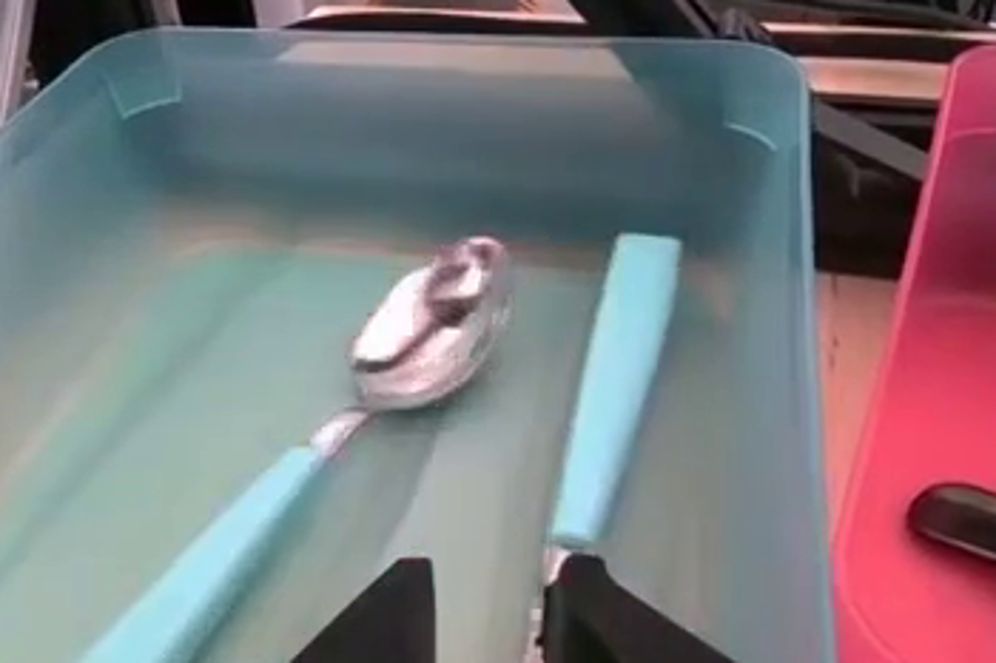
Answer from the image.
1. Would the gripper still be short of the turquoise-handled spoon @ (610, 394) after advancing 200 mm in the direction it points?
No
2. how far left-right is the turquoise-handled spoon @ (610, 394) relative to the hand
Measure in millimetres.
Right by 38 mm
